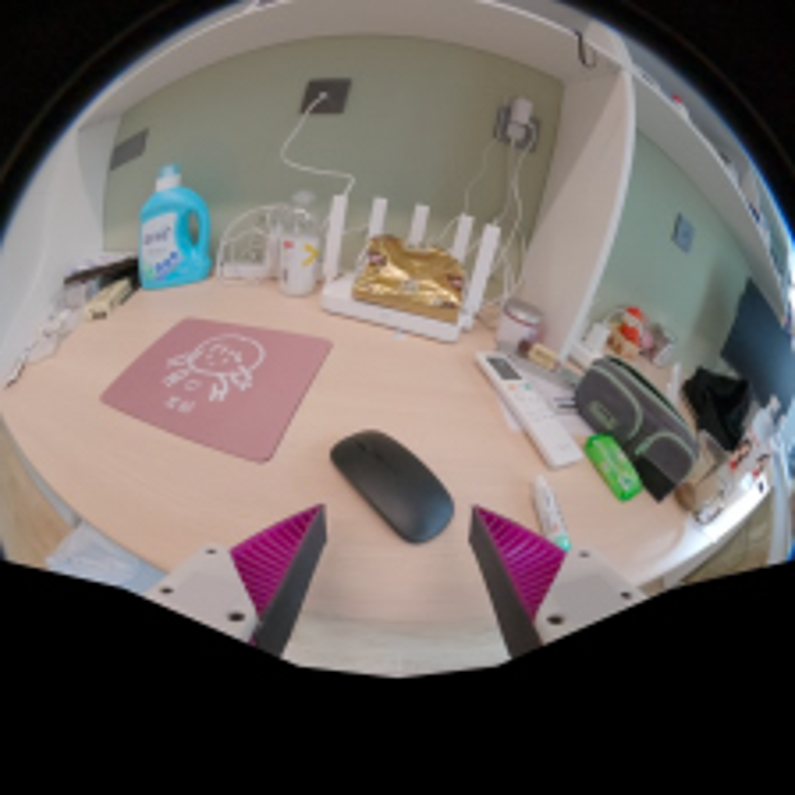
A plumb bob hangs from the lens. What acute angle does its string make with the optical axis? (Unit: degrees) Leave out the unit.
51
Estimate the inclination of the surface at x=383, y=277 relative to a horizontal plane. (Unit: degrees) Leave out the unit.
48
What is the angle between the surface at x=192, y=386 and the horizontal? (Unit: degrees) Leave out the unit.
0
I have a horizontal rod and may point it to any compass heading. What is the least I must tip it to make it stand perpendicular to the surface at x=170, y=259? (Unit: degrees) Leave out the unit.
2
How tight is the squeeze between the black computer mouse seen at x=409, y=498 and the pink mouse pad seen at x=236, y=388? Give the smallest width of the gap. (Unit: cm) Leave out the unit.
5.4
